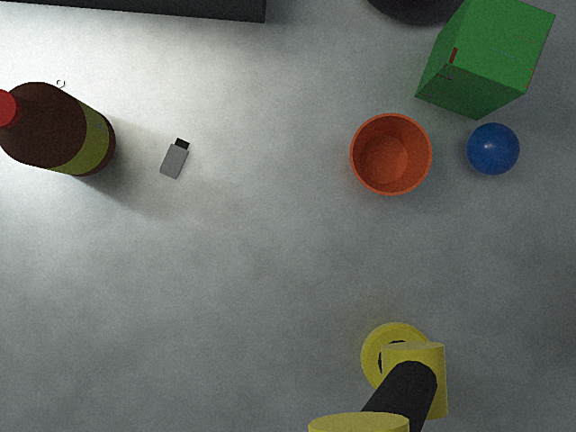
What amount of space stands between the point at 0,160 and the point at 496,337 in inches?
22.60

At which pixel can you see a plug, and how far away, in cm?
(175,158), 103.0 cm

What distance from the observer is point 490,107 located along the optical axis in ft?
3.08

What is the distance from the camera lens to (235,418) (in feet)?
3.40

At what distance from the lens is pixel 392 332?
100.1 centimetres

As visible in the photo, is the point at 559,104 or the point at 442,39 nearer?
the point at 442,39

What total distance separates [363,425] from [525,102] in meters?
0.59

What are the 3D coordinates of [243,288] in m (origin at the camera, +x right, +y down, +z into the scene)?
(-0.049, 0.079, 1.037)

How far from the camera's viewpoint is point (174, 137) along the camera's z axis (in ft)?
3.41

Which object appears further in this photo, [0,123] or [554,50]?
[554,50]

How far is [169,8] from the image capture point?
3.299 ft

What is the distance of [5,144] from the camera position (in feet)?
2.73

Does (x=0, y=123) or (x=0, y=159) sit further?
(x=0, y=159)

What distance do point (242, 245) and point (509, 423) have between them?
13.76 inches

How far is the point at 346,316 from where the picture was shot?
103.7cm

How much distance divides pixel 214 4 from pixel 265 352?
1.226ft

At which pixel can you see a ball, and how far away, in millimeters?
(492, 148), 982 millimeters

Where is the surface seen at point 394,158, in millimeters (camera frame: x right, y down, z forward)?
(116, -62, 1034)

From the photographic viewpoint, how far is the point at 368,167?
1034 mm
